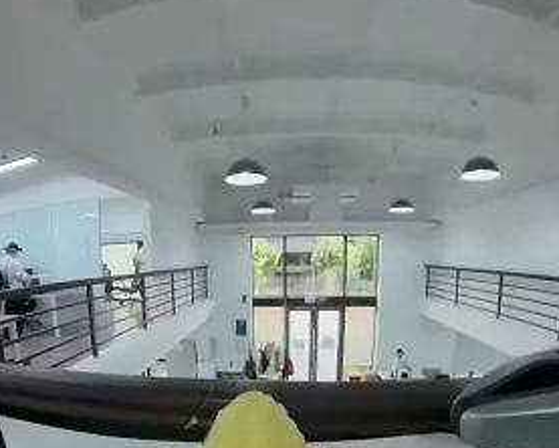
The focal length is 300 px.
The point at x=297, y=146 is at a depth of five hundred ninety-six centimetres.
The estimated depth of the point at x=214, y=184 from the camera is seven hundred thirty-eight centimetres.
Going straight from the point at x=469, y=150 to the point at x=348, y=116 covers two hundred sixty-three centimetres.
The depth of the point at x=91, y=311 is two hundred eighty-four centimetres.
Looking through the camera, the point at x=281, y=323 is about seven hundred fifty-two centimetres away.
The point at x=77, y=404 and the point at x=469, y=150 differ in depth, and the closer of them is the point at x=77, y=404.
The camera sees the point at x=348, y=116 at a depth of four hundred ninety-seven centimetres.
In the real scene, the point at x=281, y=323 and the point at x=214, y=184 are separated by three hundred eighty-seven centimetres, point to point.
